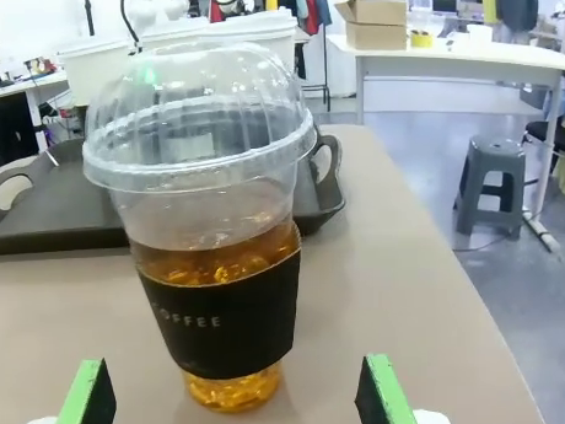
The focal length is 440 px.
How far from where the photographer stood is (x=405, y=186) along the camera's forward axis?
1.522ft

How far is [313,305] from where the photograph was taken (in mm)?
300

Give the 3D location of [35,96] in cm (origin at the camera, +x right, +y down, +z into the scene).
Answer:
(-128.2, -63.0, 203.9)

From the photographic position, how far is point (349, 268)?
1.100 feet

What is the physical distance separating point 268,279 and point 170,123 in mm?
74

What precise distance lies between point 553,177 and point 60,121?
3271 millimetres

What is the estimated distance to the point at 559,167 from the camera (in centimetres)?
239.7

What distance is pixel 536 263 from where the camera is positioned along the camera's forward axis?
5.879 feet

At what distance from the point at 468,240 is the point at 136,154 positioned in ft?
6.858

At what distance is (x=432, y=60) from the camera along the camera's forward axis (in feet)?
4.877

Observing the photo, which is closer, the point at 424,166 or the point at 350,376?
the point at 350,376

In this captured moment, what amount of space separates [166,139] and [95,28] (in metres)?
2.474

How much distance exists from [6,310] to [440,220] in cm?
214.3

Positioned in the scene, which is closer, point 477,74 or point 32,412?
point 32,412

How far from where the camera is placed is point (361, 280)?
1.057ft

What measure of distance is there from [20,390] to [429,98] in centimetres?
440.6

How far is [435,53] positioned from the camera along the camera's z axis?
4.692 ft

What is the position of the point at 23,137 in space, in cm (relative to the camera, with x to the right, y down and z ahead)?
(-161.0, -49.7, 245.2)

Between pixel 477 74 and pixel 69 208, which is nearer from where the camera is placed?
pixel 69 208

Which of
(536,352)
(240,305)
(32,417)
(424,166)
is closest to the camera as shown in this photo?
(240,305)

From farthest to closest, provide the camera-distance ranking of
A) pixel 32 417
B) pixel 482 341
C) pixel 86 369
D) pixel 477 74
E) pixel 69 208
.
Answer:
pixel 477 74 → pixel 69 208 → pixel 482 341 → pixel 32 417 → pixel 86 369

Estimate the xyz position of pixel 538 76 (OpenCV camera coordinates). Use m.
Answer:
(1.066, -0.567, 1.581)

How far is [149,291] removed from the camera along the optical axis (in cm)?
18.4
